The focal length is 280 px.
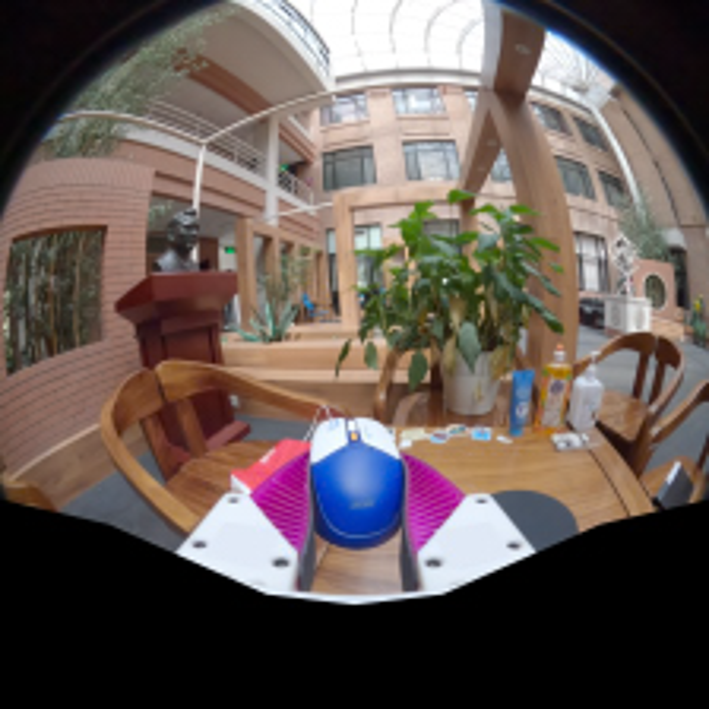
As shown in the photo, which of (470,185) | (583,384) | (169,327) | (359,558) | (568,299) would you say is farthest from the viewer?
(470,185)

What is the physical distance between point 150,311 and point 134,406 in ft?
2.21

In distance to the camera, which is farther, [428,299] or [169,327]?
[169,327]

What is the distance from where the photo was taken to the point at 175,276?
1089 mm

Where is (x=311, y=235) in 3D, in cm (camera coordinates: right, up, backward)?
(-132.8, 362.0, -791.7)

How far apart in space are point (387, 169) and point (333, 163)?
2.17 meters

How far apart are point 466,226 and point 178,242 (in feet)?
14.16

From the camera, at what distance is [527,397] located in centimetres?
55.0

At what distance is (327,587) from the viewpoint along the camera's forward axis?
25.2 centimetres

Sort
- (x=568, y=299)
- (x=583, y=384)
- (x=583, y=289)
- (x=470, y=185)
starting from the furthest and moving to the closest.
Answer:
(x=583, y=289) > (x=470, y=185) > (x=568, y=299) > (x=583, y=384)

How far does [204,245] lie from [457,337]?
7561mm

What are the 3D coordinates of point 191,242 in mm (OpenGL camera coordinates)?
(-931, 635, -1281)

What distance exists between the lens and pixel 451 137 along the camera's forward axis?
18.312ft

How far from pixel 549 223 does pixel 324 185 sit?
26.960ft

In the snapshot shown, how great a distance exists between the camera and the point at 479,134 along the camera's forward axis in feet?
6.11

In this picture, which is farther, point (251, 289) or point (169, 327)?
point (251, 289)

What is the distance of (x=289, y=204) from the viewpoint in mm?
6873

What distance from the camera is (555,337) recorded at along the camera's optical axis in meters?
1.40

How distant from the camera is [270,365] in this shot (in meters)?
2.45

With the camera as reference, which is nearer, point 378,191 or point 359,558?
point 359,558

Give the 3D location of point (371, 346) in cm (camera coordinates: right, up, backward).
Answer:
(7.4, 3.1, -121.0)

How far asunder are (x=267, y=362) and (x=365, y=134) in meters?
8.21

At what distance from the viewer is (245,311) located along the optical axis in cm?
550.9
